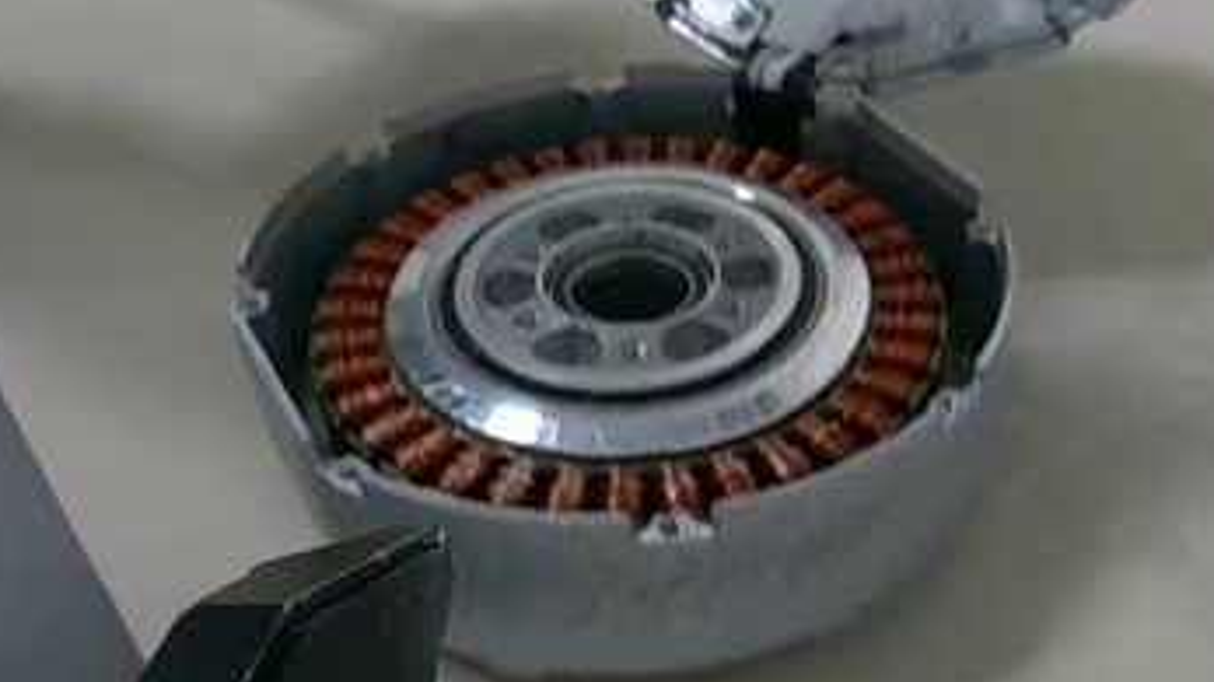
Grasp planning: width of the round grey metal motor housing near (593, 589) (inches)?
around 3.3 inches

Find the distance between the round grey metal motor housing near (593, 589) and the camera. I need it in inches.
around 5.4 inches

